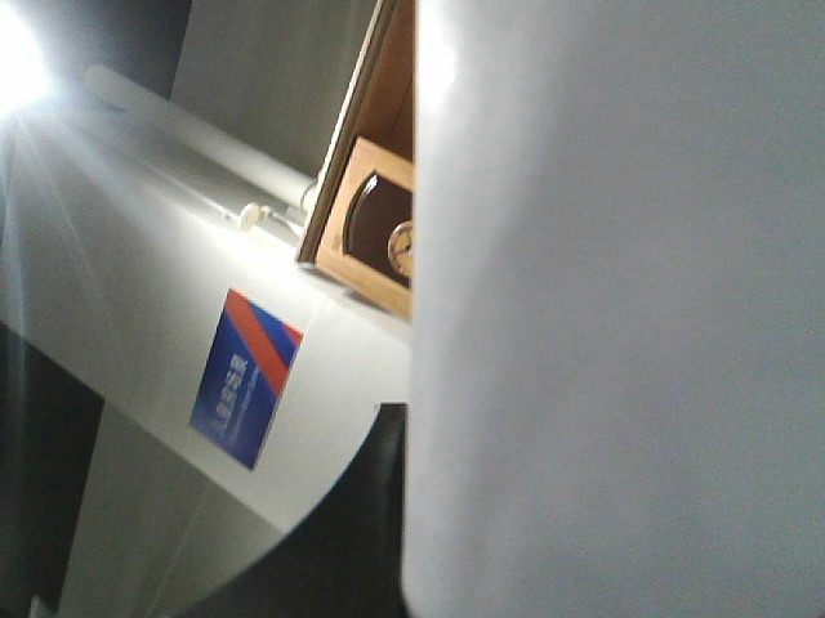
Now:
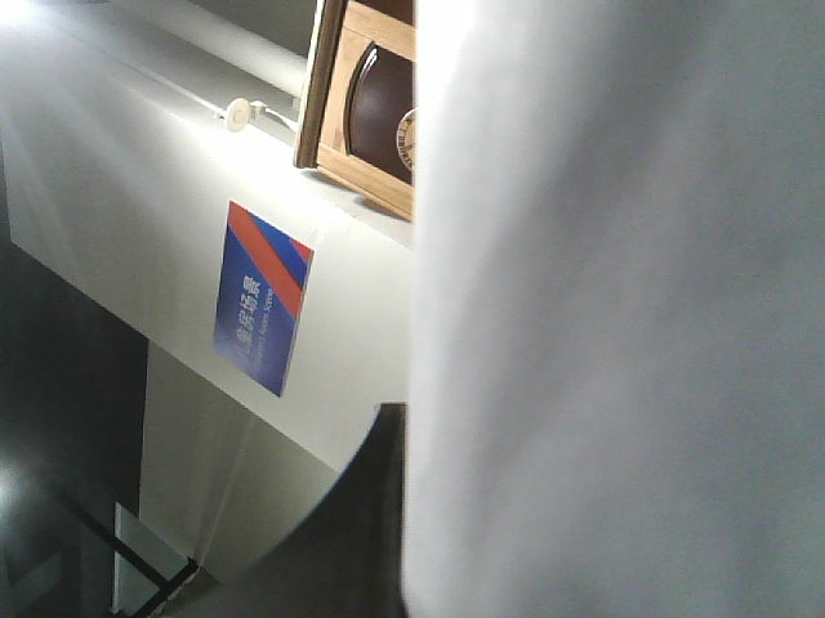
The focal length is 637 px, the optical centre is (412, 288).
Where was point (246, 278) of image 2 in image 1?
[235, 357]
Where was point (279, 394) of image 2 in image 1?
[251, 466]
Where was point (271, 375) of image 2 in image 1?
[246, 448]
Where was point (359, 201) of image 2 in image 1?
[349, 294]
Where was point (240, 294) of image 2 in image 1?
[226, 372]
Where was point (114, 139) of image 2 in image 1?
[123, 229]
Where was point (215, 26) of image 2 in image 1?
[225, 140]
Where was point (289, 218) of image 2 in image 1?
[283, 305]
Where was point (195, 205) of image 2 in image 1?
[193, 290]
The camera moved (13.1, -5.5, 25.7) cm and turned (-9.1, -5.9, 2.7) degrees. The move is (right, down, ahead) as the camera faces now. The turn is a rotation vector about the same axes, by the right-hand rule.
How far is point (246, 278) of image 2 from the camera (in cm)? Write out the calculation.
In image 1: (235, 357)
Lens distortion: small
Corrected for the turn = (235, 357) rotated by (9.1, 5.9, -2.7) degrees = (306, 262)
Shift in x = 306 - 246 = 60 px
Pixels from centre = 306 - 412 = -106 px
Depth = (focal length × move right - pixels from centre × move ahead) / shift = (637 × 13.1 - (-106) × 25.7) / 60 = (8344.7 - (-2724.2)) / 60 = 11068.9 / 60 = 184.5 cm
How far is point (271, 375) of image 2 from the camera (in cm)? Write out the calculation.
In image 1: (246, 448)
Lens distortion: small
Corrected for the turn = (246, 448) rotated by (9.1, 5.9, -2.7) degrees = (323, 347)
Shift in x = 323 - 271 = 52 px
Pixels from centre = 323 - 412 = -89 px
Depth = (focal length × move right - pixels from centre × move ahead) / shift = (637 × 13.1 - (-89) × 25.7) / 52 = (8344.7 - (-2287.3)) / 52 = 10632 / 52 = 204.5 cm
